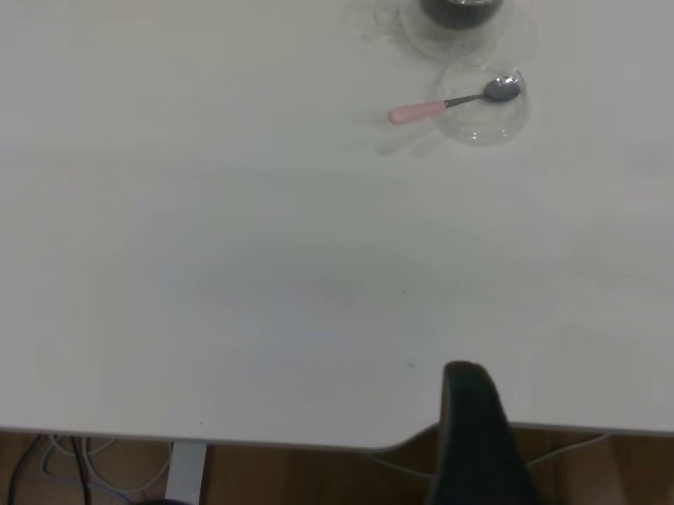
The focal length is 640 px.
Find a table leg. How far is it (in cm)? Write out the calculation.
Pixel: (184, 472)
Endpoints: (169, 469), (202, 474)
Size in the image = √((202 - 169)² + (474 - 469)²) = 33 px
Actual size ≈ 6.3 cm
Depth = focal length × actual size / size in the image = 640 × 6.3 / 33 = 122.2 cm
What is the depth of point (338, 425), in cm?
45.1
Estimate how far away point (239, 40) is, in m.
0.584
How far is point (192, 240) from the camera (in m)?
0.502
